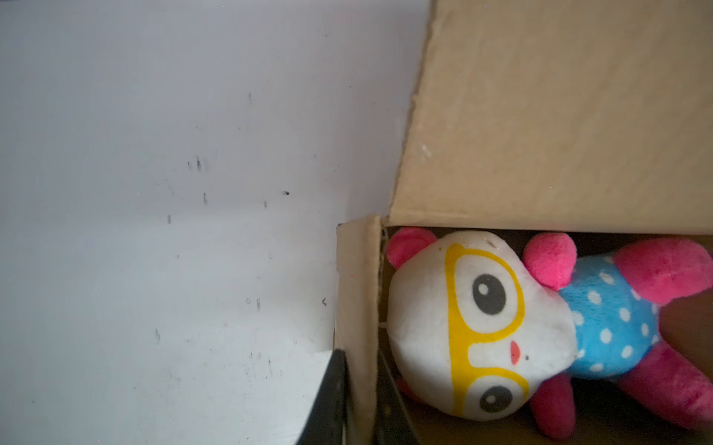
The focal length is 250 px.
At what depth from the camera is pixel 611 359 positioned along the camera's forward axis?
0.156 meters

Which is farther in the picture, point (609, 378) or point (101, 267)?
point (101, 267)

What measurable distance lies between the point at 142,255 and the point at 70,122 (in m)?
0.163

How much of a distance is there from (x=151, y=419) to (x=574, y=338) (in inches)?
13.68

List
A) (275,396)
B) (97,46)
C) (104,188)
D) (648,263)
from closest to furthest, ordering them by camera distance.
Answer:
1. (648,263)
2. (275,396)
3. (104,188)
4. (97,46)

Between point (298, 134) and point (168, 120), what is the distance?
0.470 ft

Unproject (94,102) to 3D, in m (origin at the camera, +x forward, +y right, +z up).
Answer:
(0.275, -0.287, 0.118)

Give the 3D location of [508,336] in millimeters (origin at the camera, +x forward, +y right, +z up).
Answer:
(144, 89, -64)

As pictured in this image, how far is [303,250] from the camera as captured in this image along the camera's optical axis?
0.261 metres

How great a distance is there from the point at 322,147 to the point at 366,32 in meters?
0.148

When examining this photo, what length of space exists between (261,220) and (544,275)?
0.246m

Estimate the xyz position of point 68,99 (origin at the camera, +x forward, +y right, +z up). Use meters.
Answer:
(0.274, -0.316, 0.120)

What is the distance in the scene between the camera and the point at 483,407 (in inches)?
5.84

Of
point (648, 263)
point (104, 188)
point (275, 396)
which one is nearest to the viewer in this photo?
point (648, 263)

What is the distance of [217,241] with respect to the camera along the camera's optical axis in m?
0.258

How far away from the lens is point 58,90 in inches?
10.83

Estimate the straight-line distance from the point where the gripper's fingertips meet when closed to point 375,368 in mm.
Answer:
22

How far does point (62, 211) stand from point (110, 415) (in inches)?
7.58

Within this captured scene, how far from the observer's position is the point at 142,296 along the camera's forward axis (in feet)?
0.807

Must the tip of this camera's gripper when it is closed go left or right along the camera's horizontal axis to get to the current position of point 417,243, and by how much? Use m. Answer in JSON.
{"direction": "right", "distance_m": 0.046}

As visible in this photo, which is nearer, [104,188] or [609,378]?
[609,378]

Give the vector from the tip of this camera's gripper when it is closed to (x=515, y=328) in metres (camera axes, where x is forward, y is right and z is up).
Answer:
(0.051, 0.094, -0.010)

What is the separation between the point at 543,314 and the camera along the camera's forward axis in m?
0.150

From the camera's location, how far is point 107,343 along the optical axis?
23.8cm

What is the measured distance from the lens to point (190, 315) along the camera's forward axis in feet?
0.807

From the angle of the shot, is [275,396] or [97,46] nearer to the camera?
[275,396]

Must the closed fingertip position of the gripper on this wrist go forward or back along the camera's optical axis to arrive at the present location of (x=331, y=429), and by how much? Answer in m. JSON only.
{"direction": "back", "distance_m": 0.033}
